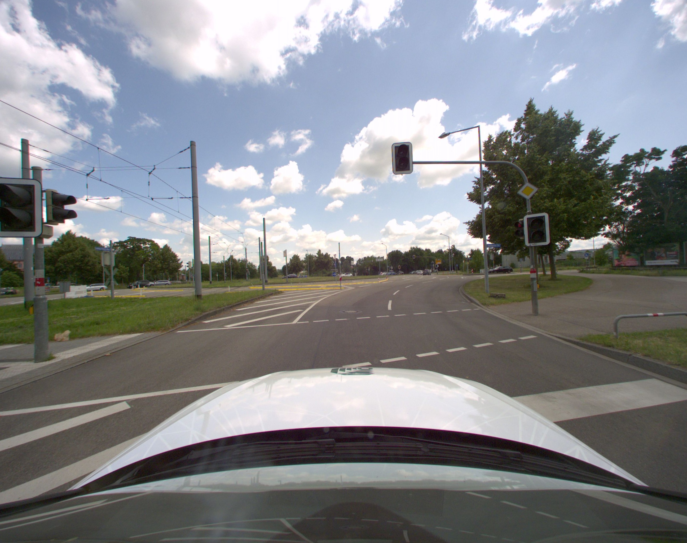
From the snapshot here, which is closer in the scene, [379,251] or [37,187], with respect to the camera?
[37,187]

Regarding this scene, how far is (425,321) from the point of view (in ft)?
24.8

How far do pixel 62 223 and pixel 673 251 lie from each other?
5331 cm

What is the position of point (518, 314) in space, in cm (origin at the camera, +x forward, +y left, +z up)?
(845, -559, -143)

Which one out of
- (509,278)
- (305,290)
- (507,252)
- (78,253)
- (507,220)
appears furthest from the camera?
(78,253)

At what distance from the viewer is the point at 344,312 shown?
931cm

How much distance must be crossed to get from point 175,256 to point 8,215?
80.1m

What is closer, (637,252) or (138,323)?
(138,323)

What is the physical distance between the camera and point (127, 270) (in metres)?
62.5

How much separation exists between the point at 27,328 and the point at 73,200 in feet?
22.8

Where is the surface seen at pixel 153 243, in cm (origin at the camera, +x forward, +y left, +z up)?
(7285, 5510, 731)

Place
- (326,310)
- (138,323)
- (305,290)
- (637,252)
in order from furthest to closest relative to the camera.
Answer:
(637,252)
(305,290)
(326,310)
(138,323)

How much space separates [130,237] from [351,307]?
276 ft

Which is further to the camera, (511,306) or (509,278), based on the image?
(509,278)

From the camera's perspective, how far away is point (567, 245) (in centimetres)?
2581

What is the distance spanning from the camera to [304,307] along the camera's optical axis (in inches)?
427

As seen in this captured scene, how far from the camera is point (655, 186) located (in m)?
33.3

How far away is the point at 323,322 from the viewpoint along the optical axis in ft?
24.9

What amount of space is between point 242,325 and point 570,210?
17158mm

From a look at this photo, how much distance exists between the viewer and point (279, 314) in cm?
913

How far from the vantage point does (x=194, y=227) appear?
542 inches

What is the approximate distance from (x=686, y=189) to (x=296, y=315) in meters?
56.9

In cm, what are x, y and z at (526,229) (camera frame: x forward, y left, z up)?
(809, -561, 125)
